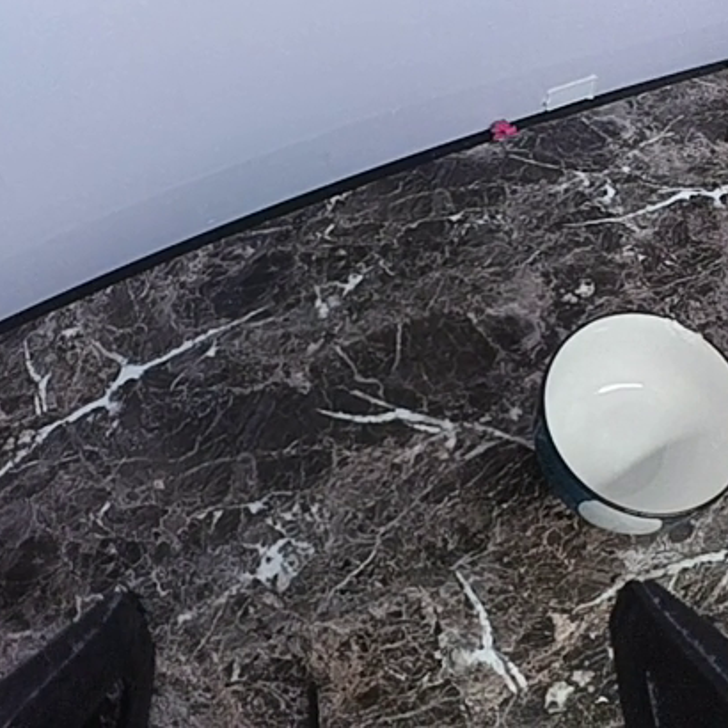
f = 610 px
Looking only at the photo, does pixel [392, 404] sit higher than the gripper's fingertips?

Yes.

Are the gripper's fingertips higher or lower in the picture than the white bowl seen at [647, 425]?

In the picture, the gripper's fingertips appear lower than the white bowl seen at [647, 425].

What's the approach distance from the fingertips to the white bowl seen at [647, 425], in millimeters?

About 197 millimeters, forward only.

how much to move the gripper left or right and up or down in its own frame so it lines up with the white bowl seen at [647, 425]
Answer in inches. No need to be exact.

Go 6 inches right and 4 inches down.

